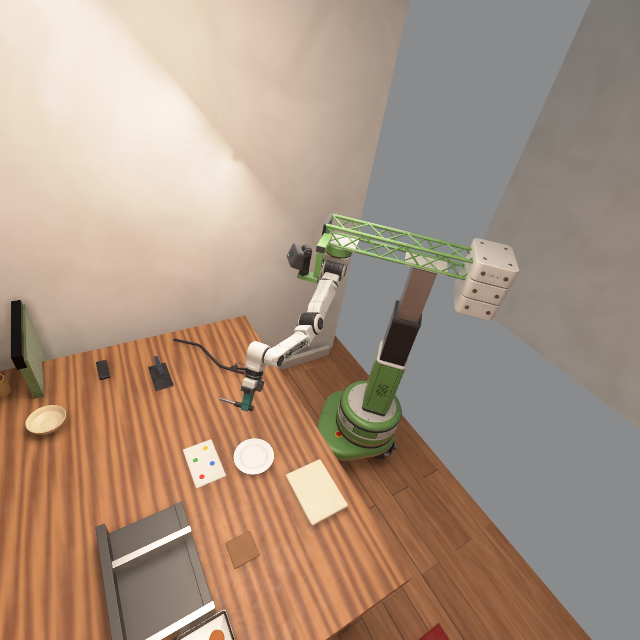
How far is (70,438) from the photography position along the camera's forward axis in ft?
5.534

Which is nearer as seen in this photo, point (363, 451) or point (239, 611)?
point (239, 611)

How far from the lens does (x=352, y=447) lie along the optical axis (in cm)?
244.6

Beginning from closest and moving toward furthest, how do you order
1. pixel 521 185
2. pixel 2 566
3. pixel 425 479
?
1. pixel 2 566
2. pixel 425 479
3. pixel 521 185

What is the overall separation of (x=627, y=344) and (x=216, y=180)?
11.389 feet

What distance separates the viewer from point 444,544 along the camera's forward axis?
2.317 metres

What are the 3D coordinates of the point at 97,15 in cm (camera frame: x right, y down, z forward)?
(-83.5, -114.3, 144.5)

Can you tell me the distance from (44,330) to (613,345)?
4203mm

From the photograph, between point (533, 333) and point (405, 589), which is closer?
point (405, 589)

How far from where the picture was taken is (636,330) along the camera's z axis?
3145 millimetres

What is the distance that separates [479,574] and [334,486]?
125.9 cm

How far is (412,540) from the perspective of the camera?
230.8 centimetres

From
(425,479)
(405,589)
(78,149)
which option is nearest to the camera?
(78,149)

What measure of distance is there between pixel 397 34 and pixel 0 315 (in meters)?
2.517

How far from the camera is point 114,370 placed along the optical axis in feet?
6.593

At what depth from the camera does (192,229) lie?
84.65 inches

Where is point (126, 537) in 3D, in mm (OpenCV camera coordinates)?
(-709, 797, 1411)

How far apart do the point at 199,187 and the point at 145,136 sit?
343mm

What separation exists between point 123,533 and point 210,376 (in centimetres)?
82.2

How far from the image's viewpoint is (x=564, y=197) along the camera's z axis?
3.388m

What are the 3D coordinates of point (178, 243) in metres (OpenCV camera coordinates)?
(-0.794, -0.429, 2.158)

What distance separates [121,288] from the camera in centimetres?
214.9
